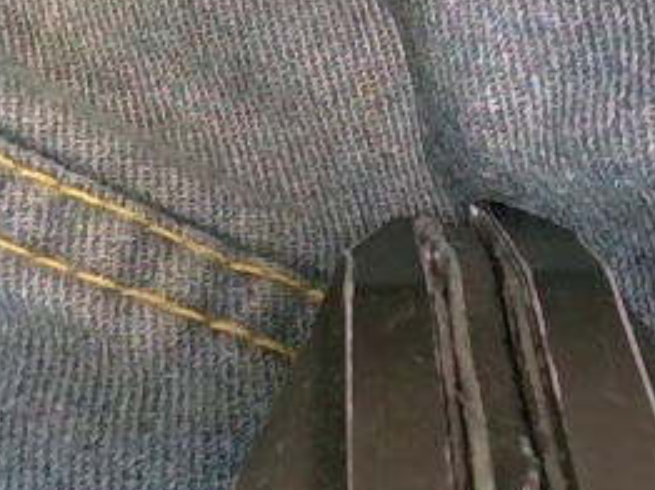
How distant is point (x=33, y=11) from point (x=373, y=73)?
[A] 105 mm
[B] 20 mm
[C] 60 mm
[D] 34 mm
[D]
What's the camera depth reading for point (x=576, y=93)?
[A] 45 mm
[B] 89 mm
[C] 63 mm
[B]
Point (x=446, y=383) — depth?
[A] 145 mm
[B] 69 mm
[B]
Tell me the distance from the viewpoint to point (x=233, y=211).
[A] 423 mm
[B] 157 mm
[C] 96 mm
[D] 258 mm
[C]
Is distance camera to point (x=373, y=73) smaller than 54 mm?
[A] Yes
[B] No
[B]
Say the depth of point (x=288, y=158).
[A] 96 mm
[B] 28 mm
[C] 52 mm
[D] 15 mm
[A]
